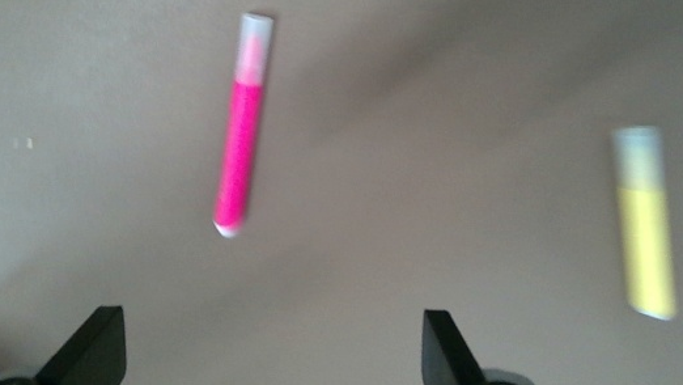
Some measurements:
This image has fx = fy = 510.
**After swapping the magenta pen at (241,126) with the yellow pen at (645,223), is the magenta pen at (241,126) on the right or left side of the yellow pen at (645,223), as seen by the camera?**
Right

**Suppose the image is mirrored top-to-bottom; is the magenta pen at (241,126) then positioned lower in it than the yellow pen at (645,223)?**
Yes

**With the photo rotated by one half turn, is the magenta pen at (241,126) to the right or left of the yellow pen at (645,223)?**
Right

